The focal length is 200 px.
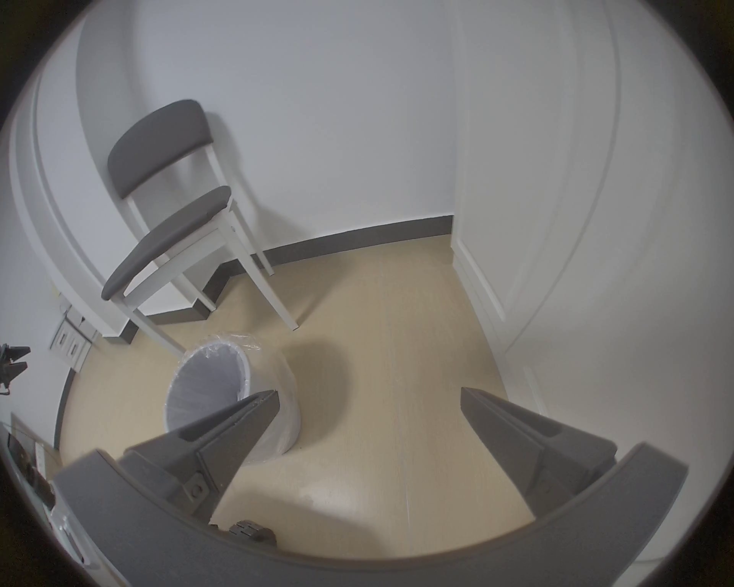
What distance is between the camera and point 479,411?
0.073m

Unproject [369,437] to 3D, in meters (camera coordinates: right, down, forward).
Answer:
(0.006, 0.320, 0.383)

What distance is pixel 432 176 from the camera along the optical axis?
651 millimetres

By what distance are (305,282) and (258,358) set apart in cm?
49.9

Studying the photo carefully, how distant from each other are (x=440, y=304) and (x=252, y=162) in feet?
2.669

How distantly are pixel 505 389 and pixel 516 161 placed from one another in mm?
472

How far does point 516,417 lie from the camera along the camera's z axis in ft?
0.177

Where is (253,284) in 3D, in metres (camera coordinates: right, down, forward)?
(-0.527, -0.043, 0.845)

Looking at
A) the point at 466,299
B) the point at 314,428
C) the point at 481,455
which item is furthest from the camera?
the point at 466,299

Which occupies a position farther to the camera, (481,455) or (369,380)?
(369,380)

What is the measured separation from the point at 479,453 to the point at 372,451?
0.230m

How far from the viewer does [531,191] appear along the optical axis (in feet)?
0.713

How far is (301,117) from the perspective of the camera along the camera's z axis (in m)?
0.484

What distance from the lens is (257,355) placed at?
31.1 centimetres

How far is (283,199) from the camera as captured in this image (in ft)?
2.265

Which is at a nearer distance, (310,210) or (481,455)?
(481,455)

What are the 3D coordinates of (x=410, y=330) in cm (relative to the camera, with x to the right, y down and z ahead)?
(12.2, 10.5, 55.3)

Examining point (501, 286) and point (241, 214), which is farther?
point (241, 214)

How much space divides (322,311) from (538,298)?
23.14 inches

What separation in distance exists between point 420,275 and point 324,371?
44.8cm

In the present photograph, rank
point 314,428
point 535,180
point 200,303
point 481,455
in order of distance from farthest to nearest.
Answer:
point 200,303 → point 314,428 → point 481,455 → point 535,180

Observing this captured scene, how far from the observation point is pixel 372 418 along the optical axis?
0.411 metres

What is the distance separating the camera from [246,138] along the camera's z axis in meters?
0.505
